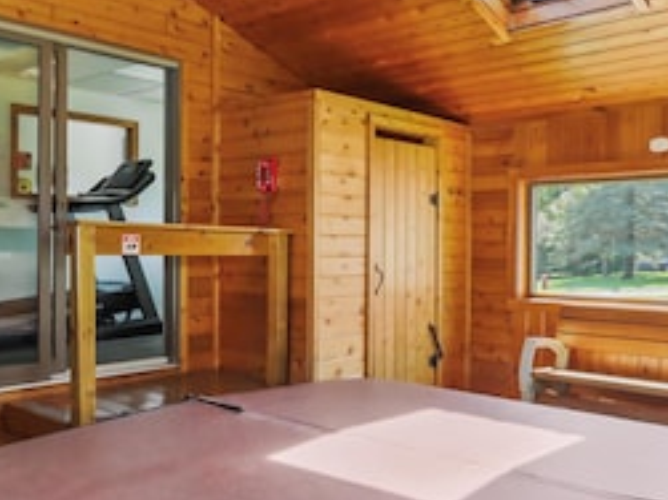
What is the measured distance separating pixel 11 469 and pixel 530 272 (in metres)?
3.82

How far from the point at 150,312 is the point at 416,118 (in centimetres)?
207

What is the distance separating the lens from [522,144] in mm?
5028

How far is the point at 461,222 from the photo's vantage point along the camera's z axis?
523cm

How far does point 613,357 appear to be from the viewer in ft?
14.4

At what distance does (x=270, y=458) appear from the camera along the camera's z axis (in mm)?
2137

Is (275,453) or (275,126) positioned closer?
(275,453)

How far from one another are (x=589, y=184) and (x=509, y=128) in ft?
2.14

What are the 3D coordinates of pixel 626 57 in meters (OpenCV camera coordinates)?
(1.59, -1.04, 4.05)

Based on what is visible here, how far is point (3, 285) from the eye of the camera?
3.72 m

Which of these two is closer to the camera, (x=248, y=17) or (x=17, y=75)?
(x=17, y=75)

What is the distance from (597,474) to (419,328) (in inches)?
112

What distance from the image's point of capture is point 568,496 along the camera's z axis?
1.84 m

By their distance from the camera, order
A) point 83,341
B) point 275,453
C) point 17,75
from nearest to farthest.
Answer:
point 275,453
point 83,341
point 17,75

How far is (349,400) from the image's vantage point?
286 cm

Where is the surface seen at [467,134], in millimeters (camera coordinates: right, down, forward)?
(939, -806, 5245)

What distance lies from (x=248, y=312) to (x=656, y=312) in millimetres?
2382

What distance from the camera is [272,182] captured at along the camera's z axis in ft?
13.8

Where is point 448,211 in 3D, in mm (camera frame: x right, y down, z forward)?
(788, -256, 5099)

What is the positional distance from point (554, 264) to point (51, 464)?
12.4ft

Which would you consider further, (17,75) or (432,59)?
(432,59)

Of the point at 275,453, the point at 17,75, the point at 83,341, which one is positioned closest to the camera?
the point at 275,453

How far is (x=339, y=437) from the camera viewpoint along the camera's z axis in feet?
7.76
